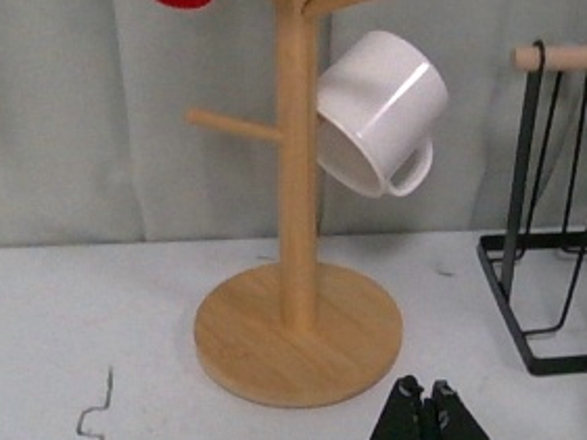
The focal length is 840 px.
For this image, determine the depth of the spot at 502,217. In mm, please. 602
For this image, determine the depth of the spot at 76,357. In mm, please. 504
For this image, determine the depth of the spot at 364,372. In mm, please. 471
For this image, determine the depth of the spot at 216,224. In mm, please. 592
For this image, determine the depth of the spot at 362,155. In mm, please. 439
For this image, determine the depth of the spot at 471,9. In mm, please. 489
